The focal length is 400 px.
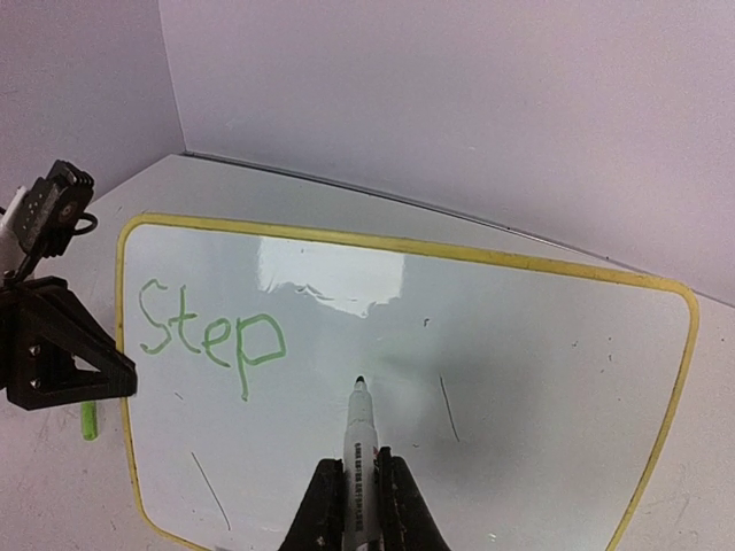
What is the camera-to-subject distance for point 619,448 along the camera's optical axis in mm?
153

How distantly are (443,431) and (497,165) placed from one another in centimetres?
43.4

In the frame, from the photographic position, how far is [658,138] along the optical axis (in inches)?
14.40

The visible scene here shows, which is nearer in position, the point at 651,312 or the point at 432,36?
the point at 651,312

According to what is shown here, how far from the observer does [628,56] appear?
1.085ft

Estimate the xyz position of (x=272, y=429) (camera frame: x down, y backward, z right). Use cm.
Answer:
(7.6, -18.2, -4.3)

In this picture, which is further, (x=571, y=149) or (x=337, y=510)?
(x=571, y=149)

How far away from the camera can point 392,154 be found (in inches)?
22.86

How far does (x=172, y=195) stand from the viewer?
613 mm

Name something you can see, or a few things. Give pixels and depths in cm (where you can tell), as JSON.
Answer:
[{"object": "marker", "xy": [358, 420]}, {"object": "word", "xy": [214, 333], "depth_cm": 18.1}]

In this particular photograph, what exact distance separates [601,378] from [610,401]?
0.014 metres

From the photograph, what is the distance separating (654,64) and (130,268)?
530 millimetres

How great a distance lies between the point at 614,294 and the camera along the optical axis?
14.9 centimetres

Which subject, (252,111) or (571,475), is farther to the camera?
(252,111)

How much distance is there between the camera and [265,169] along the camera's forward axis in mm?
730

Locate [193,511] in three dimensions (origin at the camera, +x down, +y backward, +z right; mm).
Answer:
(144, -198, -101)

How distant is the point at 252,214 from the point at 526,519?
0.509m

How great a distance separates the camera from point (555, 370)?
15.7 cm
